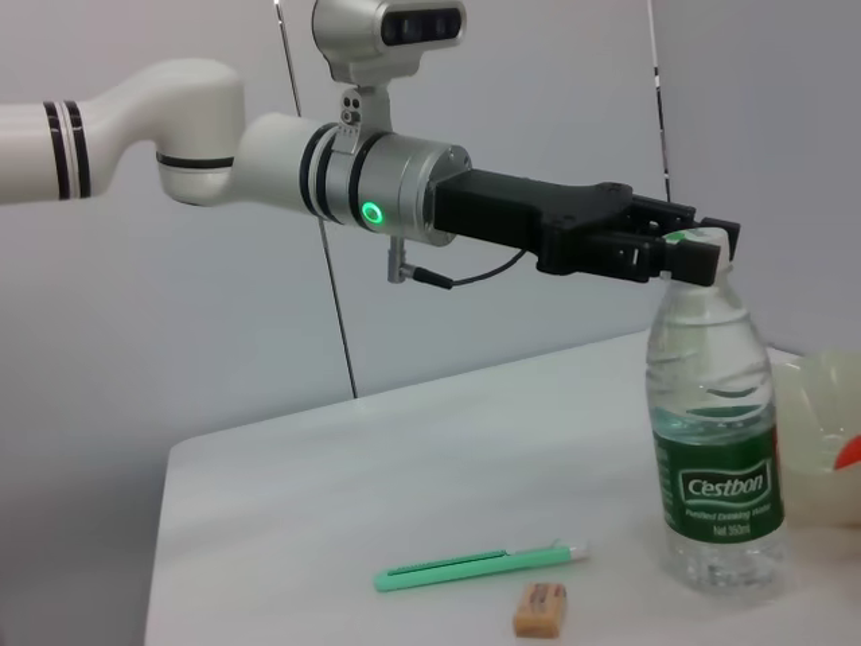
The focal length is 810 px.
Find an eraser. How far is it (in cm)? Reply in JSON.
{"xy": [538, 608], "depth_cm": 41.4}
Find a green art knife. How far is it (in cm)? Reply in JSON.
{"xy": [478, 567], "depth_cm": 47.7}
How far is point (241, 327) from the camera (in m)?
0.85
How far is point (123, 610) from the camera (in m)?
0.86
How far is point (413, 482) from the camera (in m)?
0.63
